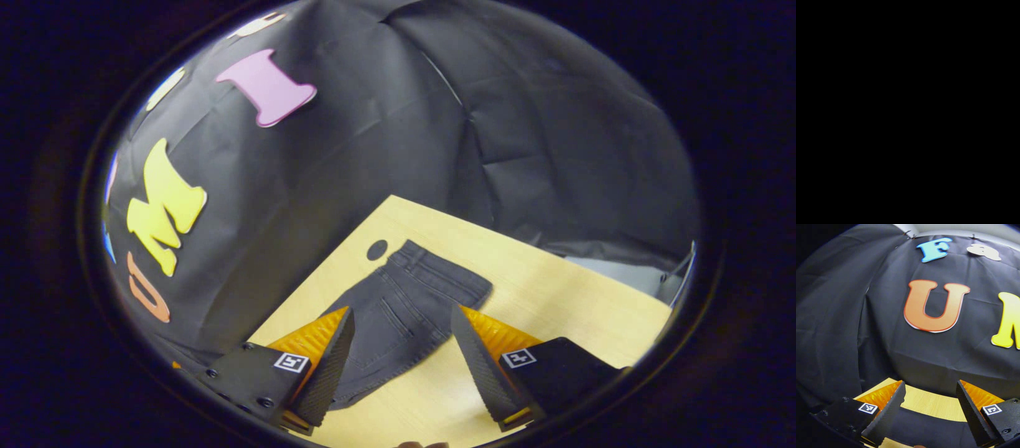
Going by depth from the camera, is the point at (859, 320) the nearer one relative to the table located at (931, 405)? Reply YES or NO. NO
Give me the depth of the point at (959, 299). roughly 15.9 inches
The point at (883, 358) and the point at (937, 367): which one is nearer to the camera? the point at (937, 367)
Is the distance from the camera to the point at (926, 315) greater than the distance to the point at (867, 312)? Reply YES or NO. NO
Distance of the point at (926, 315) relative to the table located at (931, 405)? roughly 17.8 inches
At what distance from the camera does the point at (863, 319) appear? roughly 24.2 inches
